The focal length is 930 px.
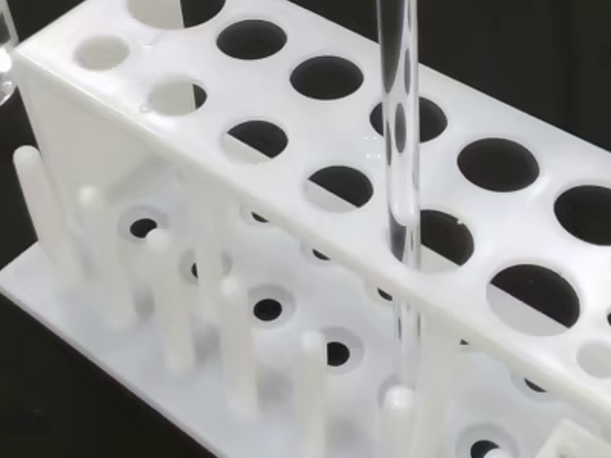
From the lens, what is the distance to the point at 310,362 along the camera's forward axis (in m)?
0.237

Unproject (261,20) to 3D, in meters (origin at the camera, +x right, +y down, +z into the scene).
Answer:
(-0.014, -0.065, 0.287)

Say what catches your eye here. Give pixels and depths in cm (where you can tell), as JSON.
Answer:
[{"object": "clear glass rod", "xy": [394, 52]}, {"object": "white test tube rack", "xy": [202, 136], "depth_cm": 25.4}]

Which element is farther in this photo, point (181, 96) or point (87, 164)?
point (87, 164)

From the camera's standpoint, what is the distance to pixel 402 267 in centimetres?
22.4

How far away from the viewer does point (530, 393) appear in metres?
0.293

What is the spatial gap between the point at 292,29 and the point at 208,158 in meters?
0.058

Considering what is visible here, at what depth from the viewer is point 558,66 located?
40.4cm

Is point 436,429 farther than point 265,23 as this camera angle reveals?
No

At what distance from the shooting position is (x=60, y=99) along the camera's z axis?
0.284 m

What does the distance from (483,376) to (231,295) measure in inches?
3.81

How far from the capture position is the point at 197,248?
28.2cm

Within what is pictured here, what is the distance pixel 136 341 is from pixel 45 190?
0.194ft

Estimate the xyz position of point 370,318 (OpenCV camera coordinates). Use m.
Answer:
(0.022, 0.030, 0.315)

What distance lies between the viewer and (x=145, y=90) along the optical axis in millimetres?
266

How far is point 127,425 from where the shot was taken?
0.978 feet

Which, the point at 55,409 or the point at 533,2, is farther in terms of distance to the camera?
the point at 533,2

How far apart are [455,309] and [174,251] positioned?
0.278 feet
